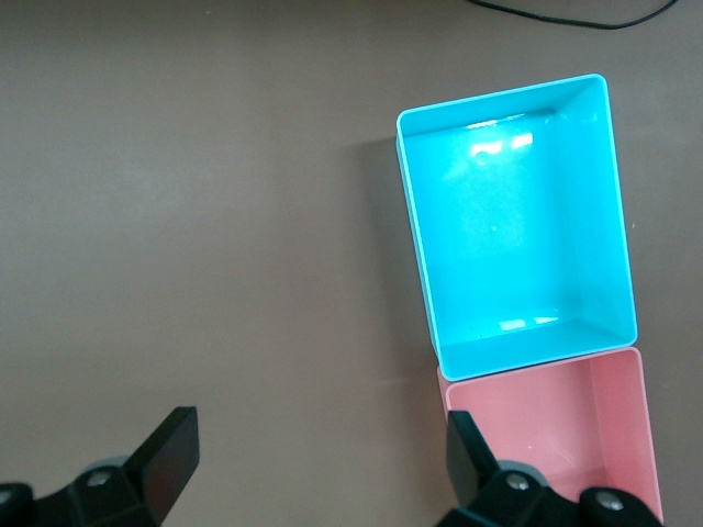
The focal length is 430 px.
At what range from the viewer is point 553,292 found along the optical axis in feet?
1.963

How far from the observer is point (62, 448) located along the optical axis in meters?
0.611

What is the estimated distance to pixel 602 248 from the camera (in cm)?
53.0

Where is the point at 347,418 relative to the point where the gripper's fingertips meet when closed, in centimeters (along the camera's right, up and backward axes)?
(0.1, -16.3, -45.1)

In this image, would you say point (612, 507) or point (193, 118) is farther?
point (193, 118)

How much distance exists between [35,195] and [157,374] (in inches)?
11.65

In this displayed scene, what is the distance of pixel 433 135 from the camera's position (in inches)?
22.59

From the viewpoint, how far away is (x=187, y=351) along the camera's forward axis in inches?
23.63

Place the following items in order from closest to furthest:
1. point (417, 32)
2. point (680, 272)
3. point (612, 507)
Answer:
point (612, 507) → point (417, 32) → point (680, 272)

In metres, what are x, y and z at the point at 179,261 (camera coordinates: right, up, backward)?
(-0.242, 0.005, -0.587)

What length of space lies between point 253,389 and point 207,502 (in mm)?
189

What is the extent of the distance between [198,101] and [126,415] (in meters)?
0.455

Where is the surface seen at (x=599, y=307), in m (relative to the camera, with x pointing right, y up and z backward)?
(0.324, -0.057, -0.558)

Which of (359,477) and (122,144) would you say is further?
(359,477)

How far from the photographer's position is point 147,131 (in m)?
0.567

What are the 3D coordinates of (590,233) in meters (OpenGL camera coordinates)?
(0.306, 0.041, -0.547)

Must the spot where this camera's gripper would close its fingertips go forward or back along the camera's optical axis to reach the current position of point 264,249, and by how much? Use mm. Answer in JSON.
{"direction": "forward", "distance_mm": 423}

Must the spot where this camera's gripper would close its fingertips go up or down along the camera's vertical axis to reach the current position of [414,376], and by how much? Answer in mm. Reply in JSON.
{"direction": "down", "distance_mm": 99}

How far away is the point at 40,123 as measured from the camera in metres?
0.564

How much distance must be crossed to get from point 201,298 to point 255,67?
321 millimetres

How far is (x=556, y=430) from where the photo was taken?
2.029 ft

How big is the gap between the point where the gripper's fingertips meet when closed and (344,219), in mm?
438

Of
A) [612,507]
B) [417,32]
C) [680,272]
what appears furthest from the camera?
[680,272]

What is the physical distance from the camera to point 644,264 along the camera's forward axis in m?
0.597

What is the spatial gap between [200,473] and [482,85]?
2.228ft

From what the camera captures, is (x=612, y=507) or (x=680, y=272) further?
(x=680, y=272)

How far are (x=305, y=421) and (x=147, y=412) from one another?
0.750 ft
